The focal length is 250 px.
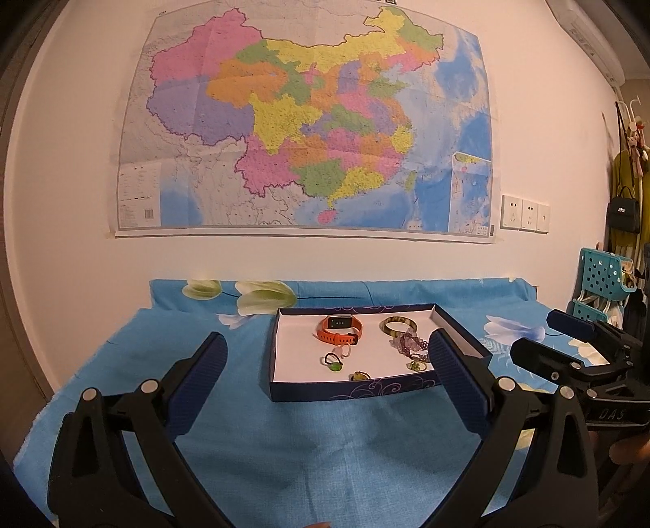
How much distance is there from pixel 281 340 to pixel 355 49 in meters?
0.593

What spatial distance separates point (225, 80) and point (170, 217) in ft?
1.015

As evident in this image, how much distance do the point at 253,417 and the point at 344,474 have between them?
11.2 centimetres

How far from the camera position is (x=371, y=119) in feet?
1.434

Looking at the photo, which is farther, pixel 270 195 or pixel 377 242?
pixel 377 242

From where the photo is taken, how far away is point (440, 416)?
0.717ft

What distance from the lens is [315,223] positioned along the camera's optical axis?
484 millimetres

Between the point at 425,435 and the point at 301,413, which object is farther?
the point at 301,413

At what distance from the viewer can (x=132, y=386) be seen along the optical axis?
21.0 cm

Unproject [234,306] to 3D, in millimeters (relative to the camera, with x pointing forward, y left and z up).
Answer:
(475, 187, -89)

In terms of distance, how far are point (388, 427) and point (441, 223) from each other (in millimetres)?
440

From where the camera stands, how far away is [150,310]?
1.309 feet

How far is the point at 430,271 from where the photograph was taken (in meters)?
0.539

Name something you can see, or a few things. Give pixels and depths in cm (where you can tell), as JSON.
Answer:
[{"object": "mottled yellow-brown bangle", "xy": [398, 326]}, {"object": "orange watch", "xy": [339, 329]}, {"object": "shallow dark-blue box", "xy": [358, 390], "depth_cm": 25.2}, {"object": "blue floral cloth", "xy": [260, 438], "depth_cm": 19.2}, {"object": "hanging black bag", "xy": [622, 213]}, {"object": "green-stoned ring", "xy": [333, 362]}]

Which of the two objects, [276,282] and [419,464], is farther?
[276,282]

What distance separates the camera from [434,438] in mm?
191

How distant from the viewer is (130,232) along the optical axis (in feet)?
1.436

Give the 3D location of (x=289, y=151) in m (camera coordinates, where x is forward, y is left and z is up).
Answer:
(0.441, 0.072, 0.210)
